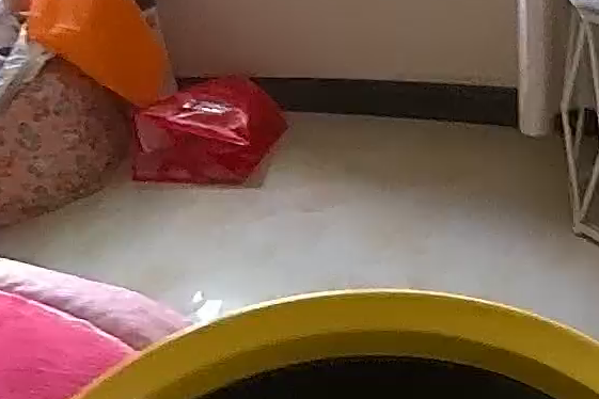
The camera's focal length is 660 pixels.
Toward the orange bag at <88, 17> in the image: is the red bag at <211, 132> moved up or down?
up
In this image, would the red bag at <211, 132> be right or left of the orange bag at <88, 17>?
right
Is the red bag at <211, 132> narrow enough for gripper fingers that max out at 50 cm?
yes
